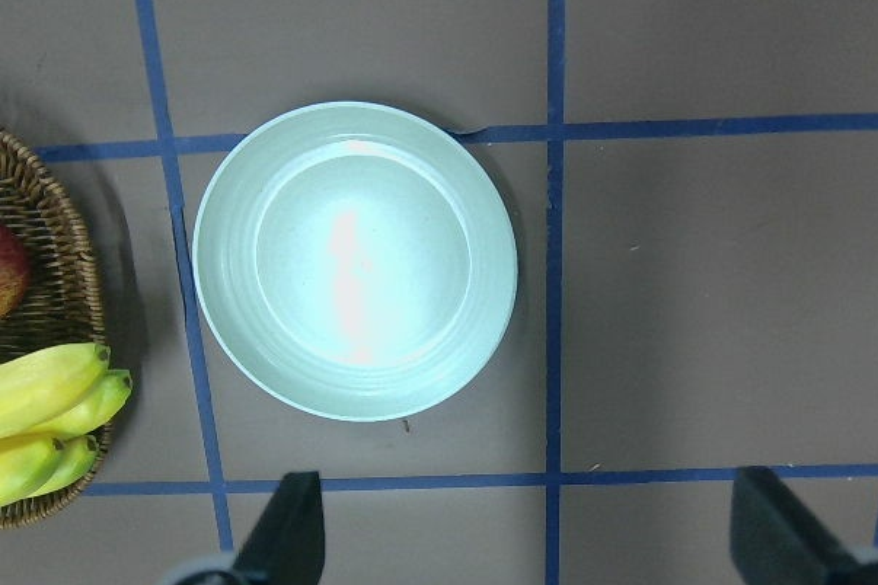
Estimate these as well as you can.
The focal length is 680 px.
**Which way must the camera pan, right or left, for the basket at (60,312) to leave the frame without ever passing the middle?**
right

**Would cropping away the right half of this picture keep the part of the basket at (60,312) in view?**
yes

